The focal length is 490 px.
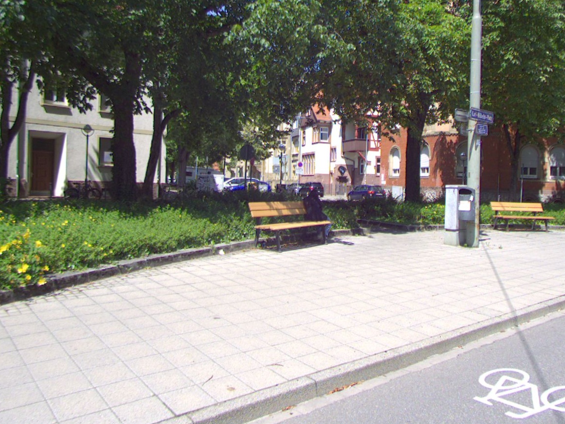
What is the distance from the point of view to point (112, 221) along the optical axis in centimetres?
747

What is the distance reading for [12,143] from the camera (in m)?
24.4

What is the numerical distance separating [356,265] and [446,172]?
30260 mm

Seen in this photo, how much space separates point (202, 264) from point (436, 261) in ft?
13.4

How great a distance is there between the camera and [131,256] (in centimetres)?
681

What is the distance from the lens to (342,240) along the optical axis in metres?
10.2

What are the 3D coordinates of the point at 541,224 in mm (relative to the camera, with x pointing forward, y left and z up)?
(15667, -8371, -401)

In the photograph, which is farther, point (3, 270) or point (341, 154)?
point (341, 154)

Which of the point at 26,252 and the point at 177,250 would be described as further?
the point at 177,250

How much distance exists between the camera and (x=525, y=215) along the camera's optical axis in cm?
1455

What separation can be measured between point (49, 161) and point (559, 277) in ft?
84.1

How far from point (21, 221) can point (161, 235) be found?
197cm

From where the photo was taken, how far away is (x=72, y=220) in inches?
292

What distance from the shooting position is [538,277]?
764 cm

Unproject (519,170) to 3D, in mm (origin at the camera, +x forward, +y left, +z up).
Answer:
(32456, -15932, 2678)

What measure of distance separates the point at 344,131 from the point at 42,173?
3793 centimetres

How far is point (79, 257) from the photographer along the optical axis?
607 cm

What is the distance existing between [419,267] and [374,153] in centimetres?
4845

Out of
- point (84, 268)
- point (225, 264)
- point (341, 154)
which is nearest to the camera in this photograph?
point (84, 268)

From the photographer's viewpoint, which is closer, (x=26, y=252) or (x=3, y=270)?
(x=3, y=270)

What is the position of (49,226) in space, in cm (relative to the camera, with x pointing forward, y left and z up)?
(635, 303, -19)

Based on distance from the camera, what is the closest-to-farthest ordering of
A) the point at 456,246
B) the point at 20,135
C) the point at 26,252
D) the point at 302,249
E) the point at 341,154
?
the point at 26,252 → the point at 302,249 → the point at 456,246 → the point at 20,135 → the point at 341,154

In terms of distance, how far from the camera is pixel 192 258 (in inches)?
299
